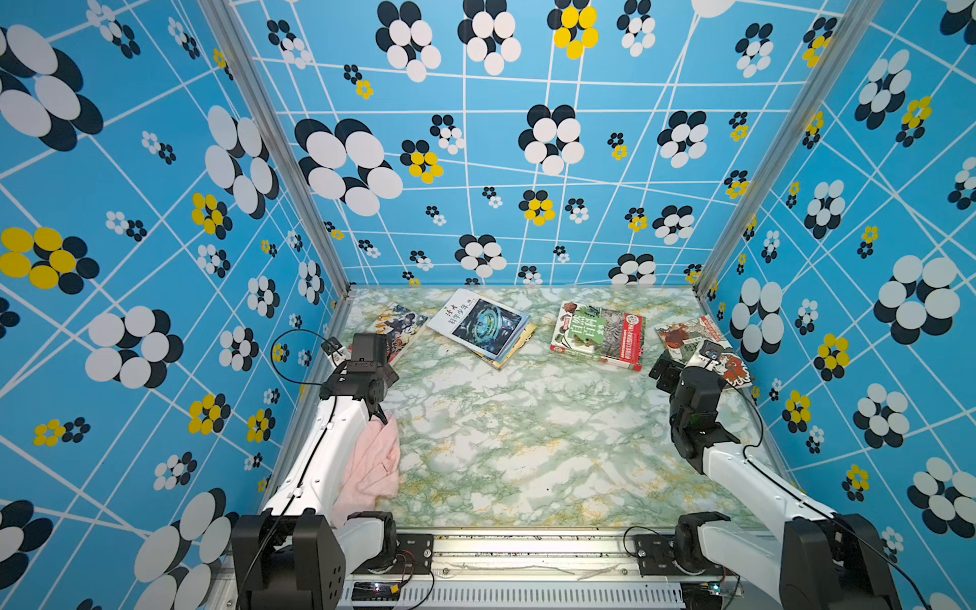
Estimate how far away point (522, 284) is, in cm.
126.3
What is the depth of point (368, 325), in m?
1.124
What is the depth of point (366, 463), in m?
0.838
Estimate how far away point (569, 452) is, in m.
0.884
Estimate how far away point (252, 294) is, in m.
0.829
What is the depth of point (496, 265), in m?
1.200
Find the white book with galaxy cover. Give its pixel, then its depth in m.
(490, 328), 1.100 m
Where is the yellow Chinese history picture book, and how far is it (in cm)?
(498, 364), 102.8 cm
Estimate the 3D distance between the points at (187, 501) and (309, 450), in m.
0.393
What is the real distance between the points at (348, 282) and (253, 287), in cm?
43.0
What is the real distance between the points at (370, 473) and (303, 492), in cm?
42.5
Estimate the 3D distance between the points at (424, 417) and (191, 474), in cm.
45.6
